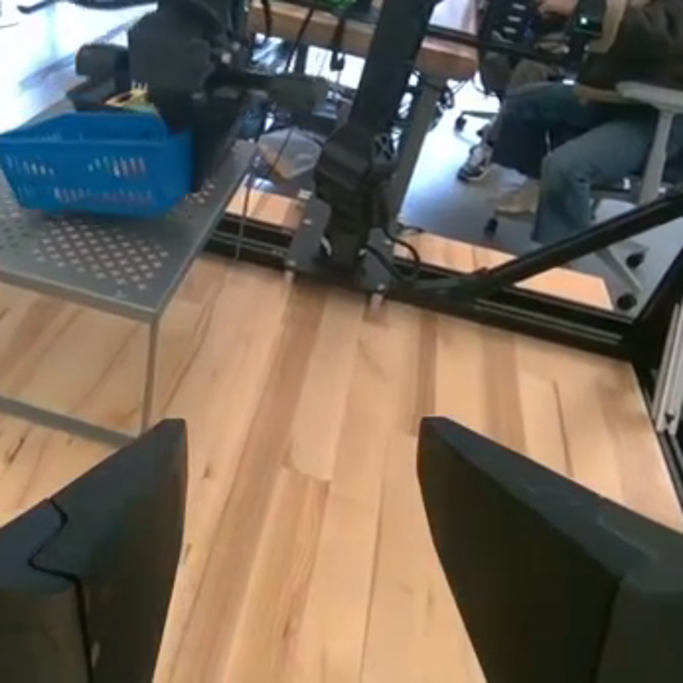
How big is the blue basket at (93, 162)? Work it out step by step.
Actual size ~ 14.7 cm
Edge pixels: (0, 164), (190, 164)
Apparent size = 190 - 0 = 190 px
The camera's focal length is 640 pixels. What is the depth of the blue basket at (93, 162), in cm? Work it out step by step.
Distance from the camera = focal length * actual size / apparent size = 640 * 14.7 / 190 = 49.5 cm
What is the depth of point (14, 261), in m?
0.463
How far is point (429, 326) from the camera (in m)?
0.738
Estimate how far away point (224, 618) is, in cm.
44.1
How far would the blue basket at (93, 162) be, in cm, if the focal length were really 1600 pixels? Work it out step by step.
Distance from the camera = focal length * actual size / apparent size = 1600 * 14.7 / 190 = 123.8 cm
